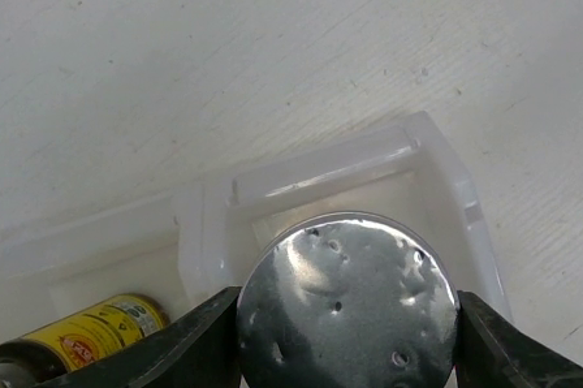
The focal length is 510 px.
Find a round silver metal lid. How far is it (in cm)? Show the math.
Location: (348, 305)
Endpoints: (238, 327), (456, 327)
Span in pixels = 456 - 238 = 218 px
True span ≈ 5.4 cm
Depth = focal length × true span / span in pixels = 510 × 5.4 / 218 = 12.6 cm
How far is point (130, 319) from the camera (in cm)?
24.8
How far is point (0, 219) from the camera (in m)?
0.285
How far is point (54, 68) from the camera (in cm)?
27.9
